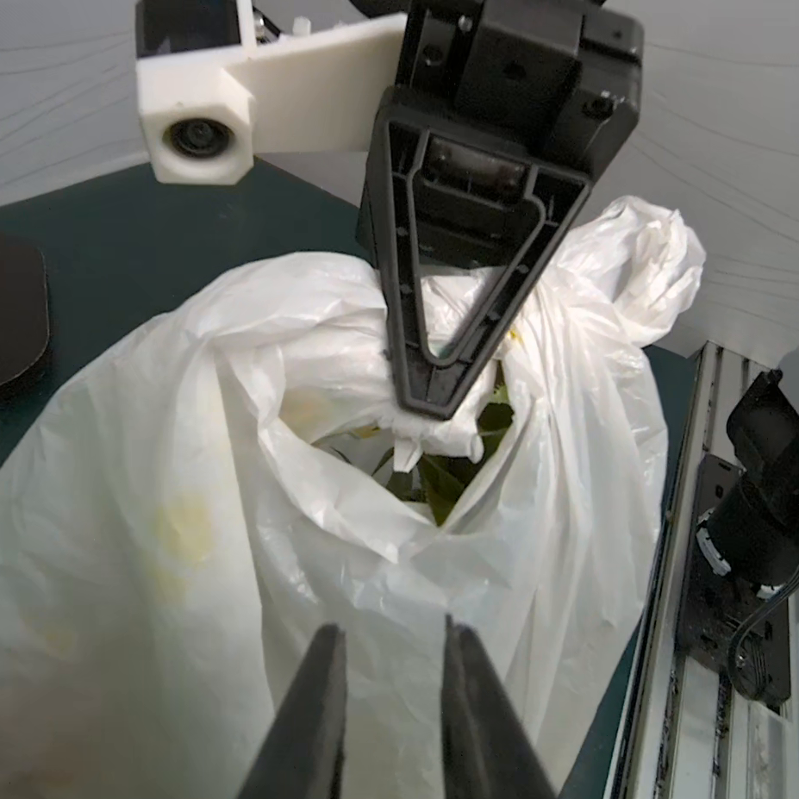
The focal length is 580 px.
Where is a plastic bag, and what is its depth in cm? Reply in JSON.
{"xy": [159, 549], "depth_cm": 13.6}
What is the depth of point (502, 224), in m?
0.173
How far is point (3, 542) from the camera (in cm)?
17.5
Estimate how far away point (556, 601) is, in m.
0.157
